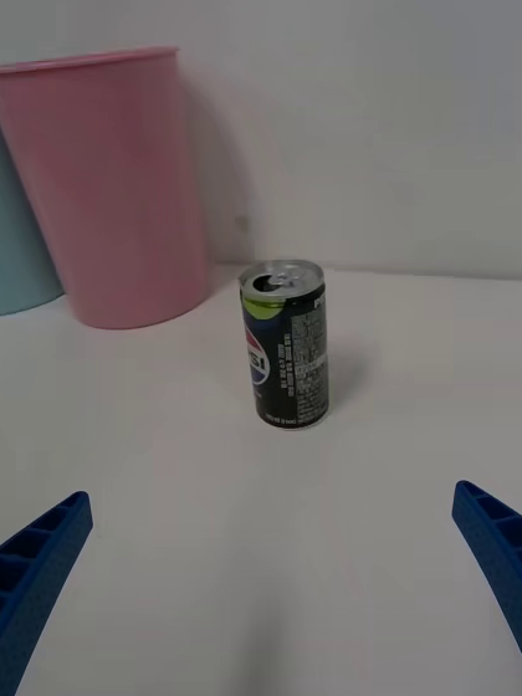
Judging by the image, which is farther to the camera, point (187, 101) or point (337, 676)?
point (187, 101)

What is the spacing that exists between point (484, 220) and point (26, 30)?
0.497 meters

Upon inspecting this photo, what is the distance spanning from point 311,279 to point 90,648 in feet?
0.729

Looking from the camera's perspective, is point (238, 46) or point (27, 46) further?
point (27, 46)

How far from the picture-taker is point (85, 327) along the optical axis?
0.483 meters

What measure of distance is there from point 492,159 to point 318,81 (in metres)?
0.173

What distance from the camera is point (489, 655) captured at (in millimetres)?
199

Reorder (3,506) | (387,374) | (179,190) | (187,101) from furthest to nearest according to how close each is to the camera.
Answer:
(187,101) > (179,190) > (387,374) > (3,506)

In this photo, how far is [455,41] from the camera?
0.402m

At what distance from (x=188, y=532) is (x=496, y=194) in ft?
1.319

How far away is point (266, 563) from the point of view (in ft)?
0.812

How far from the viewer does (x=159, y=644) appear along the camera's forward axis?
0.218 metres

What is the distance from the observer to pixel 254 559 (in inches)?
9.82

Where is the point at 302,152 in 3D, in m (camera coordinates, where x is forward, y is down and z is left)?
(0.488, -0.194, -0.041)

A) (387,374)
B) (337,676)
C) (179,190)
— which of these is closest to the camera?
(337,676)

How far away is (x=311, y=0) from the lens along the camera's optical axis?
1.368 ft

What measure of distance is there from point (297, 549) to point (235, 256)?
0.389 m

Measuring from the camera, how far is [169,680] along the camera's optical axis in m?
0.204

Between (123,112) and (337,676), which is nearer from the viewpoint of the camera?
(337,676)

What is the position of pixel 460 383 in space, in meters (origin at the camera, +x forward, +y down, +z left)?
(0.353, 0.026, -0.146)

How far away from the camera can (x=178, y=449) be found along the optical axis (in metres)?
0.325

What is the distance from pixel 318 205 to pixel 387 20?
168 millimetres

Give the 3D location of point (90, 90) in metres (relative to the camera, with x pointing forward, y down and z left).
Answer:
(0.360, -0.188, 0.124)
